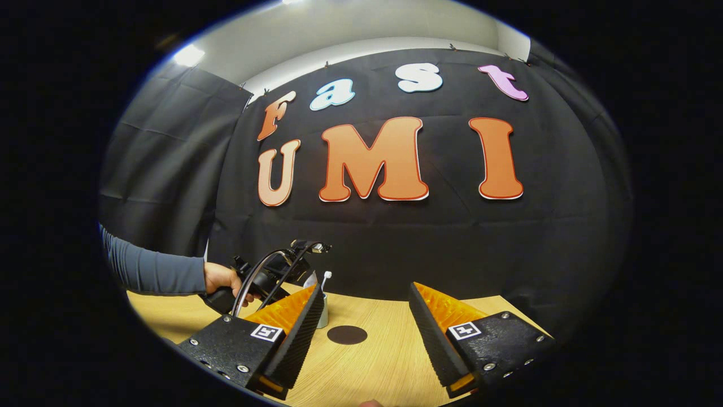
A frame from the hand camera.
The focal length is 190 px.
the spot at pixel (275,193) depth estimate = 70.1 cm
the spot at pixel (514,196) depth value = 36.8 cm
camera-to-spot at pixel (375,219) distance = 53.9 cm
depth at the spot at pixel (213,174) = 72.0 cm
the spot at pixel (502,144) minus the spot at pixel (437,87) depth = -9.2 cm
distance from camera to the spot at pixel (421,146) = 48.5 cm
